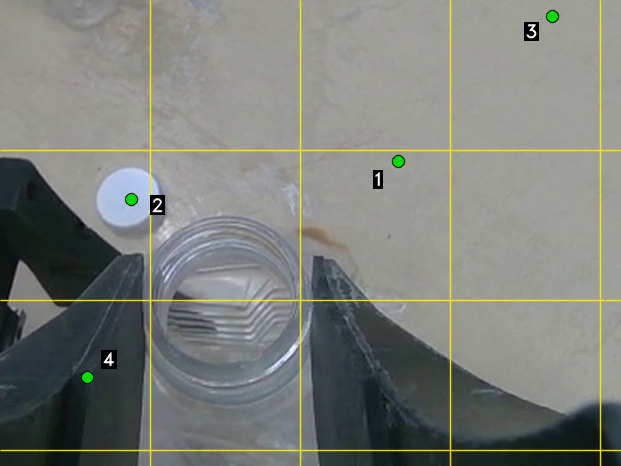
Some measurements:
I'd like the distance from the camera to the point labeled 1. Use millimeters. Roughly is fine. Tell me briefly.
Around 399 millimetres.
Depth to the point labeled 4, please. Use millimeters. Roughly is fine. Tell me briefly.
That's 81 millimetres.
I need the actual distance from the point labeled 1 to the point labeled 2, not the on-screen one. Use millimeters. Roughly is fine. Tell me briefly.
My estimate is 159 millimetres.
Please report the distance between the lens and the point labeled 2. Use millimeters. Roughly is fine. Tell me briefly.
Close to 385 millimetres.
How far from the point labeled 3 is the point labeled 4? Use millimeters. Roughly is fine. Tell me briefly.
I'd say 423 millimetres.
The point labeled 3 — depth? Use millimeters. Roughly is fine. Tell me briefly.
It's roughly 430 millimetres from the lens.
